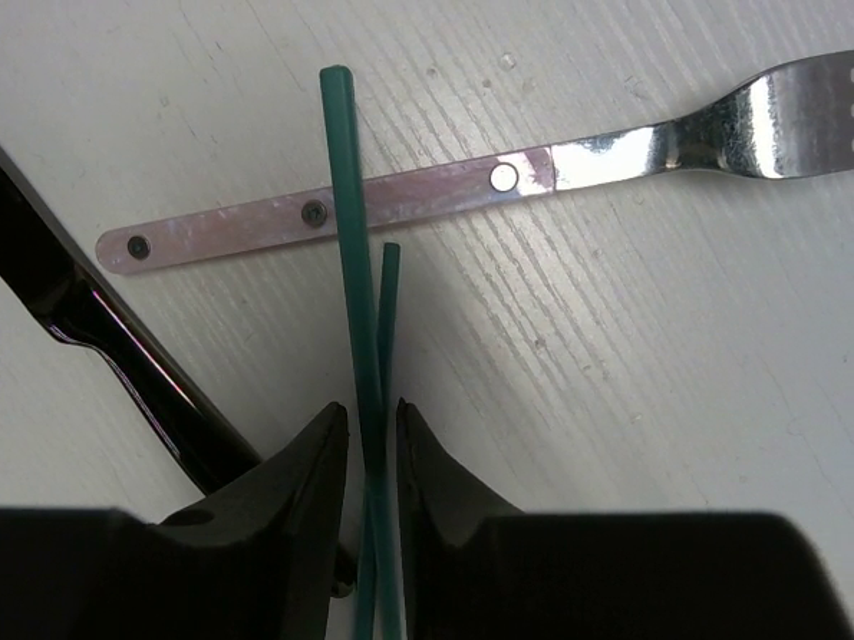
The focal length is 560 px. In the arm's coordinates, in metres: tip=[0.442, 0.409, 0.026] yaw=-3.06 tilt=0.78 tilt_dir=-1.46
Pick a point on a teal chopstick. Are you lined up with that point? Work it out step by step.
Teal chopstick: pixel (339, 104)
Spot straight below the gripper: (371, 415)
Error right in the image ≈ -0.008 m
Error up in the image ≈ 0.078 m
Image right, in the arm's axes = (cos(yaw), sin(yaw)) = (cos(-3.06), sin(-3.06)) = (-0.997, -0.082)
Image up, in the arm's axes = (-sin(yaw), cos(yaw)) = (0.082, -0.997)
Move = error right * image right + error up * image up = -0.008 * (-0.997, -0.082) + 0.078 * (0.082, -0.997) = (0.014, -0.077) m
Target = tip + move = (0.442, 0.409) + (0.014, -0.077) = (0.456, 0.332) m
Length of the move = sqrt(0.014^2 + (-0.077)^2) = 0.078 m
Lined up (within 0.02 m)? 0.078 >= 0.02, so no
